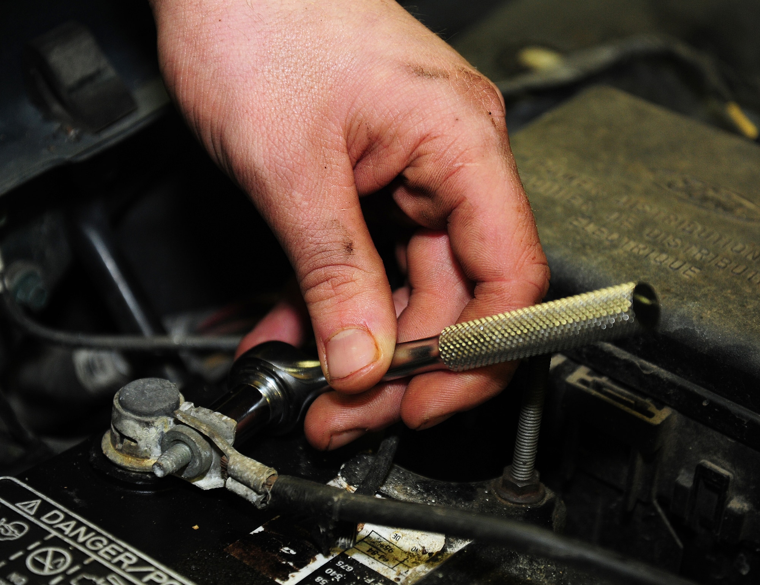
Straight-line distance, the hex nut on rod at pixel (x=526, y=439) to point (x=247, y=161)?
That's roughly 13.0 centimetres.
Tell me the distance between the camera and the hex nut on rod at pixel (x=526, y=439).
Roughly 38.0 centimetres.
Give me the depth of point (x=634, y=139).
Point (x=634, y=139) sits about 49.4 centimetres away.
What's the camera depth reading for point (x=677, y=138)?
Point (x=677, y=138) sits about 49.8 centimetres away.
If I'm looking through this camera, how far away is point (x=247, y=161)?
It's about 39.4 centimetres away.
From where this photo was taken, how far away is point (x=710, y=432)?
The depth is 38.8 centimetres.
